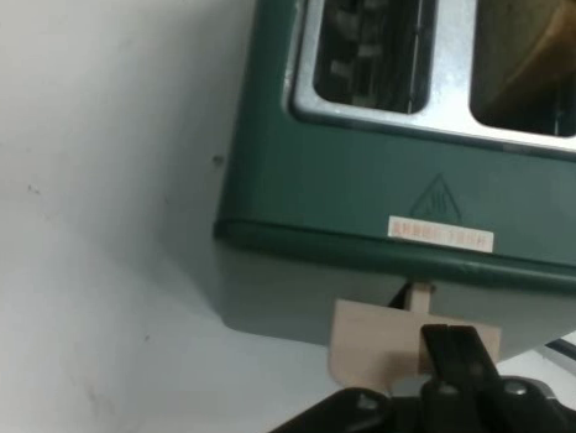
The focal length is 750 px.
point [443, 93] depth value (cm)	22.5
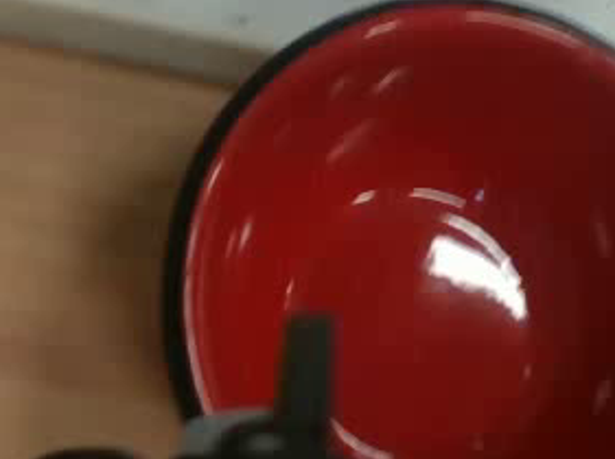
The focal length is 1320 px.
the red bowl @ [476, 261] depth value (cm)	38.9
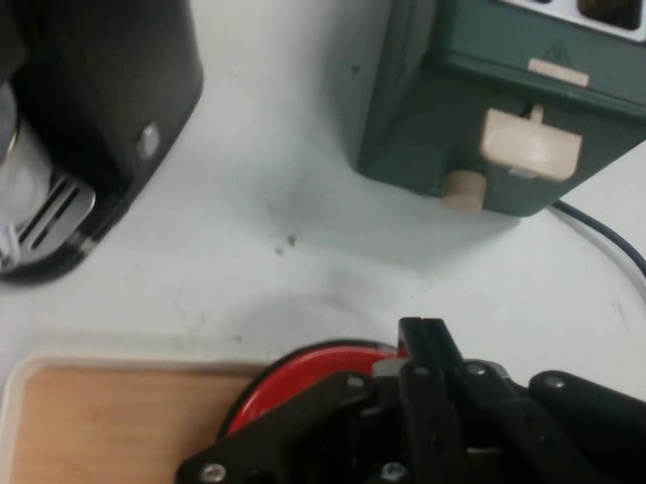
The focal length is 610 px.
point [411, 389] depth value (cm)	12.4
